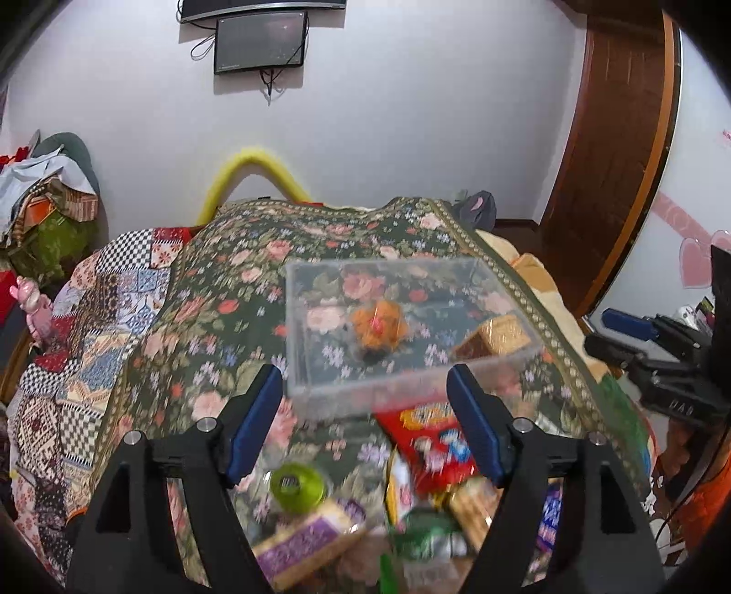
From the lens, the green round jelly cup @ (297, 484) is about 0.17 m away.
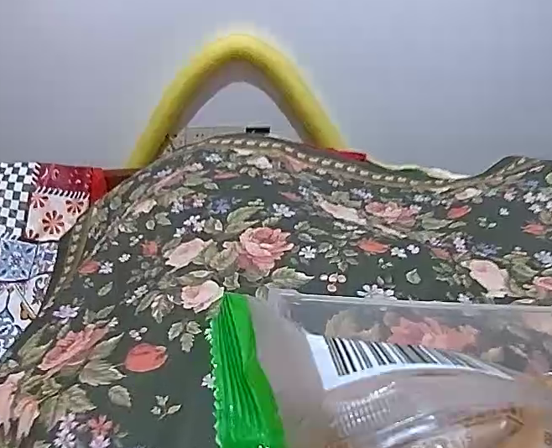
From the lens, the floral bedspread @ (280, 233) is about 0.42 m away.
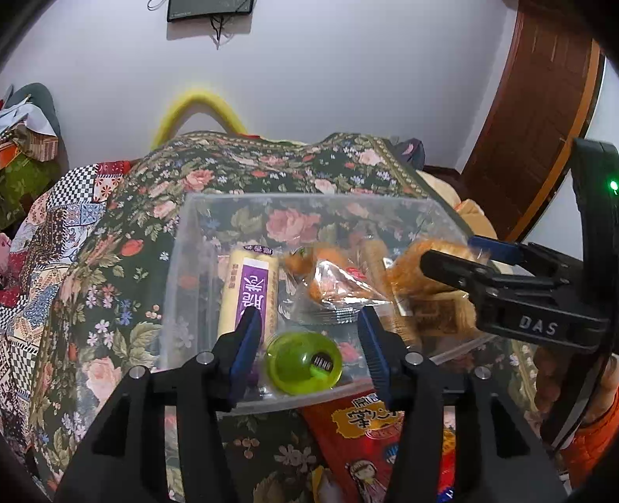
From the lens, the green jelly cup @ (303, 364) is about 0.13 m away.
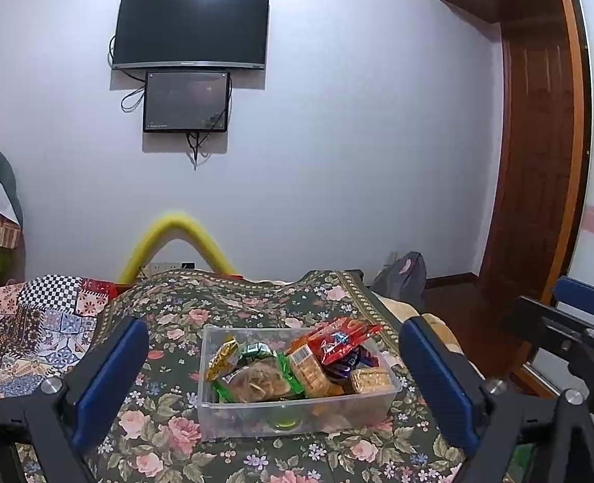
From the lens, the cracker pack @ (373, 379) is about 0.37 m away.
